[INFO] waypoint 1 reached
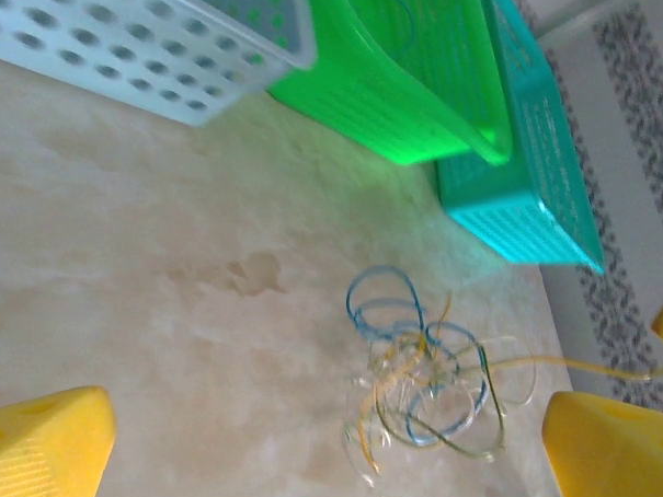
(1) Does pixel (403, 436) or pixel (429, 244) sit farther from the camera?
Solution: pixel (429, 244)
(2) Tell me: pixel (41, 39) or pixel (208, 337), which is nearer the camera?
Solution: pixel (41, 39)
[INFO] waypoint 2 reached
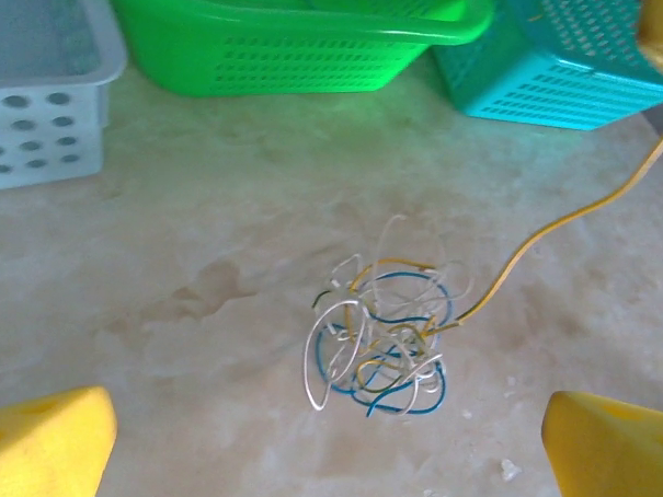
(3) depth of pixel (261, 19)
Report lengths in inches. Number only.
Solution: 8.0
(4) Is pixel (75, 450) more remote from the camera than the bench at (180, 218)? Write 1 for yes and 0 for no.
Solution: 0
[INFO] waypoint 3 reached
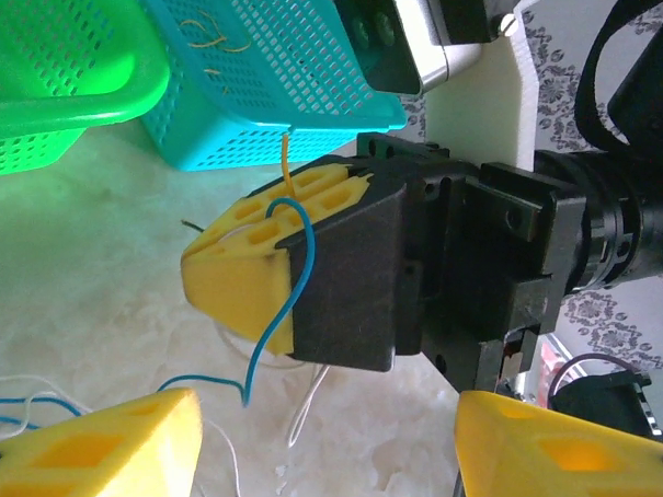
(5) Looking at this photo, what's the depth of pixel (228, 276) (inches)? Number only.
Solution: 4.7
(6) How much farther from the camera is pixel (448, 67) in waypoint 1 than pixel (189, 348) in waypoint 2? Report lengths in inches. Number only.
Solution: 8.2
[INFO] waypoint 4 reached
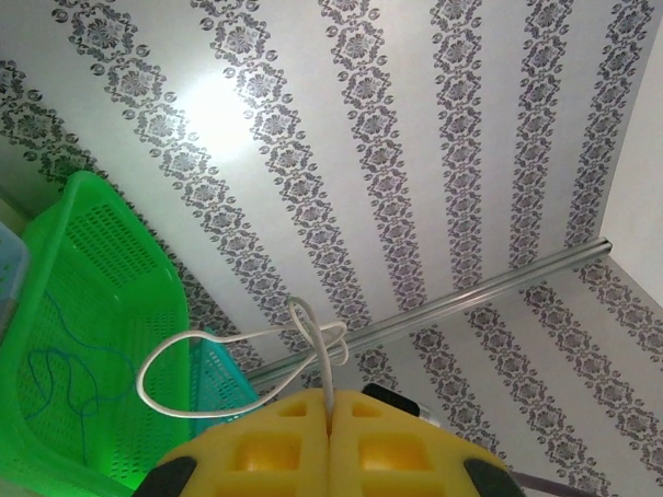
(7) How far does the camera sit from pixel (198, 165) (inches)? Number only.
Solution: 23.7
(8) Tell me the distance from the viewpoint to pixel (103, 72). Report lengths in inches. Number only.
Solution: 19.0
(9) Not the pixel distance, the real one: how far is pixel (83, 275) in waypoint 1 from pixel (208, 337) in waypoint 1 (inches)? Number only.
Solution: 2.6
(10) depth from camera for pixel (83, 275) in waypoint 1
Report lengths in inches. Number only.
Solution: 7.1
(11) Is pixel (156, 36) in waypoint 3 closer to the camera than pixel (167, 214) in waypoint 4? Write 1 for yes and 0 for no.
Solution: 1
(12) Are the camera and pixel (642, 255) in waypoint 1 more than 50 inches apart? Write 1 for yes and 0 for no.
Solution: 0
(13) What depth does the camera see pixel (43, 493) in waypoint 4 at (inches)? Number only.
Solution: 15.4
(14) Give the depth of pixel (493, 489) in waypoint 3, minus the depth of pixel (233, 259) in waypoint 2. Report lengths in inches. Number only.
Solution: -7.0
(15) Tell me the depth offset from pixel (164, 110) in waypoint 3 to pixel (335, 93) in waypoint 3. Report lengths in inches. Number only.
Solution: 6.5
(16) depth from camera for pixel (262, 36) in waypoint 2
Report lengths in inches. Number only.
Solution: 8.4
